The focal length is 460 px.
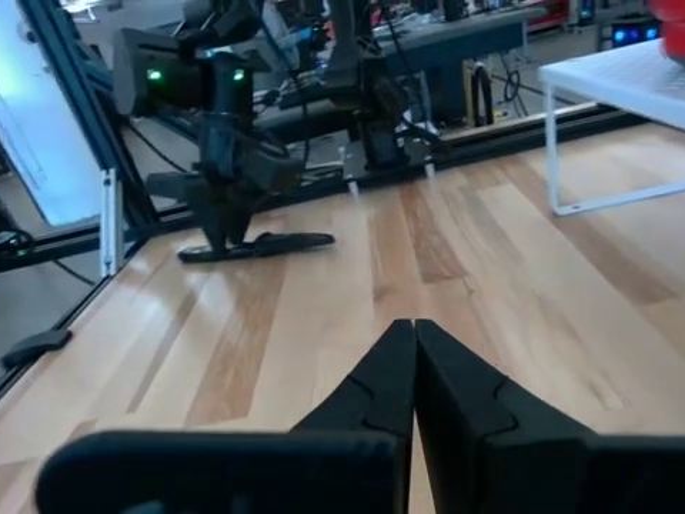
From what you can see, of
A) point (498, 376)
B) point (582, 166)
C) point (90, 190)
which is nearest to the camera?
point (498, 376)

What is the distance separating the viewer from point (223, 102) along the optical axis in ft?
1.484

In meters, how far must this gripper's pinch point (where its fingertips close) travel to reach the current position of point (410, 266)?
0.315

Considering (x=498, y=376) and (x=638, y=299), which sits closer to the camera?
(x=498, y=376)

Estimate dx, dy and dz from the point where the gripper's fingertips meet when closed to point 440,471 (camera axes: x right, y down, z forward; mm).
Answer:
(-1, 18, -29)

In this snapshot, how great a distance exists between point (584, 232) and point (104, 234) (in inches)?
21.69

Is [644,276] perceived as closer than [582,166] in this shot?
Yes

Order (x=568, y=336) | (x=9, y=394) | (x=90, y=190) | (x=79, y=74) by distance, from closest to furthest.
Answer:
(x=568, y=336)
(x=9, y=394)
(x=79, y=74)
(x=90, y=190)

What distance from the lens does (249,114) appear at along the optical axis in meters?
0.465

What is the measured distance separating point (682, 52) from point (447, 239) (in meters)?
0.244

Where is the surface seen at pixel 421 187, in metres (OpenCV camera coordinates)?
(0.103, -0.089, 0.596)

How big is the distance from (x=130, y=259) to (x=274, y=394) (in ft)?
1.310

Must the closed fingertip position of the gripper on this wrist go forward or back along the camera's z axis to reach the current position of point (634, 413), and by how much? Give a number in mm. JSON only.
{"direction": "forward", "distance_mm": 118}

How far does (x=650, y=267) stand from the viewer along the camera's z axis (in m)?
0.328

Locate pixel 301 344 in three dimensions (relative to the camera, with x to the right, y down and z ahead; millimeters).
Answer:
(-30, 67, 356)

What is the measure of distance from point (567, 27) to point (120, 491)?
19.131ft

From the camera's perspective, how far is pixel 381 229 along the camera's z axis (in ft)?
1.681

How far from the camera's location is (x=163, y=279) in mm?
539

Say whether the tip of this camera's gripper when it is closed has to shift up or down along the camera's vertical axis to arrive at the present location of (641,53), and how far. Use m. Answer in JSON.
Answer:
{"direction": "up", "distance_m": 0.172}

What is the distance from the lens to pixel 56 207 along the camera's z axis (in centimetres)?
336.6

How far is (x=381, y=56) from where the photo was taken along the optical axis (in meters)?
0.566

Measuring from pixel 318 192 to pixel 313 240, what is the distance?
0.536 ft

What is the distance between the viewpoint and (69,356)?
432mm

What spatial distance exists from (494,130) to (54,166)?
340.8 centimetres

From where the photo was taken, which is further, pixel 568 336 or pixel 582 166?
pixel 582 166

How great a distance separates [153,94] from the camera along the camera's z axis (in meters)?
0.422

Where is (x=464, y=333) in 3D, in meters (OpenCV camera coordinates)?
(0.085, 0.053, 0.318)
